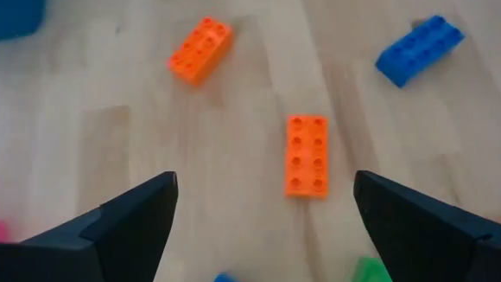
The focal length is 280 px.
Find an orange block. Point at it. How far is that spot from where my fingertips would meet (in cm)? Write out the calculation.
Where the fingertips would meet: at (267, 188), depth ≈ 11.0 cm
Orange block: at (307, 155), depth ≈ 21.6 cm
Ahead = object depth − fingertip depth = 21.6 − 11.0 = 10.6 cm
Right of the fingertips ≈ 4.1 cm
Down from the fingertips ≈ -0.7 cm
Straight-line distance = √(ahead² + right² + down²) = √(10.6² + 4.1² + (-0.7)²) = 11.4 cm
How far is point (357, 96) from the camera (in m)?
0.248
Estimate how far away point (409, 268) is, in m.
0.077
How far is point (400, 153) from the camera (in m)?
0.228
